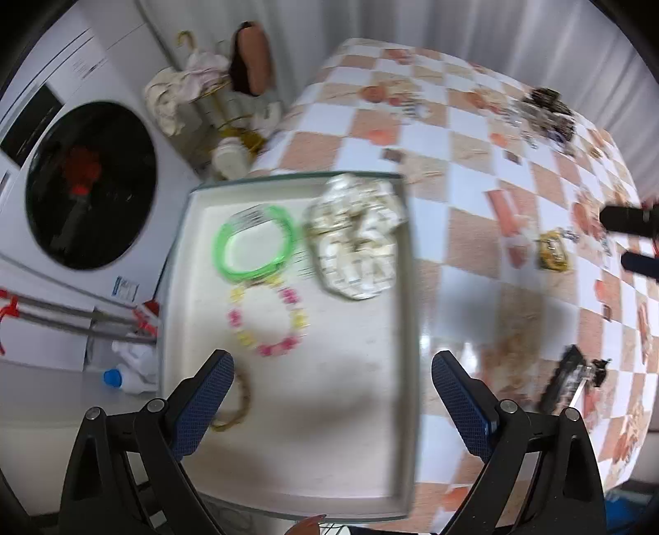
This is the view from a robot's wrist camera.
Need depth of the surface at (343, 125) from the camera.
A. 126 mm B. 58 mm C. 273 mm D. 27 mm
C
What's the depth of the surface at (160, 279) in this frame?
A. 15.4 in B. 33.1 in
B
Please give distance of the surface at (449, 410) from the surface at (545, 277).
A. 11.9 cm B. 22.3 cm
B
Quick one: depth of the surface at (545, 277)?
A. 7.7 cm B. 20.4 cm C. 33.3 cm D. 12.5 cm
B
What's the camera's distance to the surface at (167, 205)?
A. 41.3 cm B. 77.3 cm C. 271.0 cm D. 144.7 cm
B
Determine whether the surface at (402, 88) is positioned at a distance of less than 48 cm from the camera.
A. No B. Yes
B
